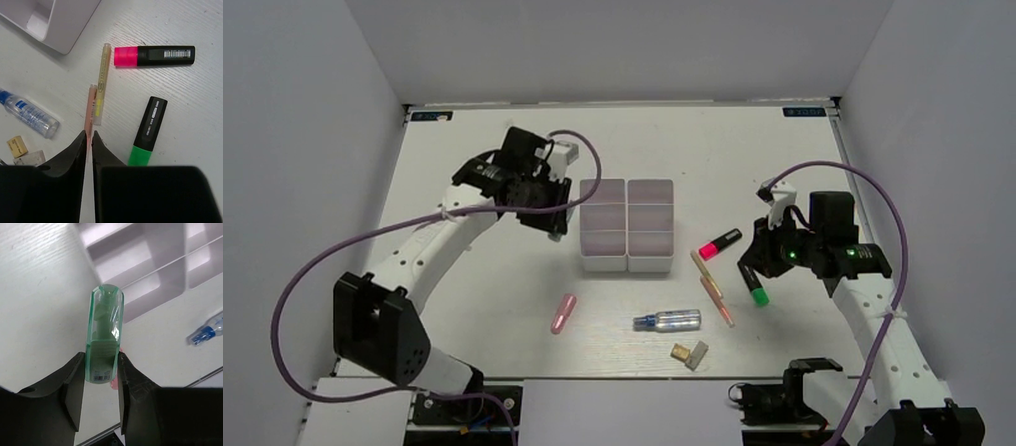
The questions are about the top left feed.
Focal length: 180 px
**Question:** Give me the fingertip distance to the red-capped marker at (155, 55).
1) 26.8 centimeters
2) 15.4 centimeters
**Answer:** 2) 15.4 centimeters

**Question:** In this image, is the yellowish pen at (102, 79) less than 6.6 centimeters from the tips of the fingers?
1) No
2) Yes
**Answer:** 1) No

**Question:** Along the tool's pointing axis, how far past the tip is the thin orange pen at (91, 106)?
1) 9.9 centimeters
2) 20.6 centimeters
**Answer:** 1) 9.9 centimeters

